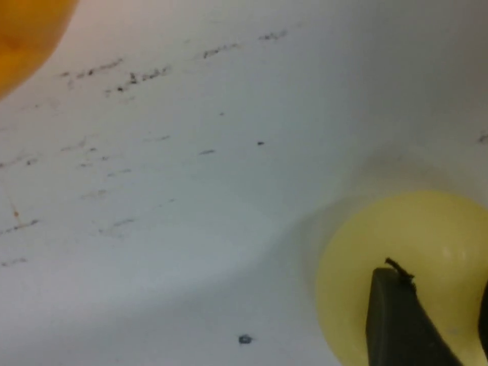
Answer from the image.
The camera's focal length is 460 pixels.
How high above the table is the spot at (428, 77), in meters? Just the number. 0.000
